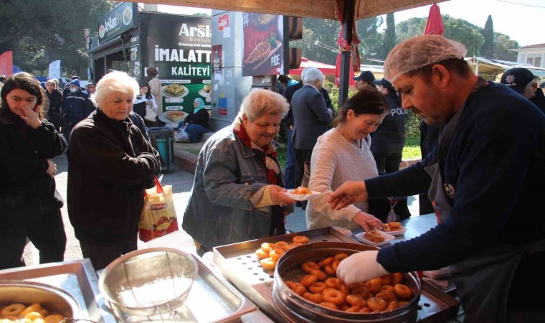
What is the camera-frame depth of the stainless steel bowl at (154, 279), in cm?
146.9
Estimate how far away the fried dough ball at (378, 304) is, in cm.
136.1
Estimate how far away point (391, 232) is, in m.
2.510
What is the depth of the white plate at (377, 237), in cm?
232.6
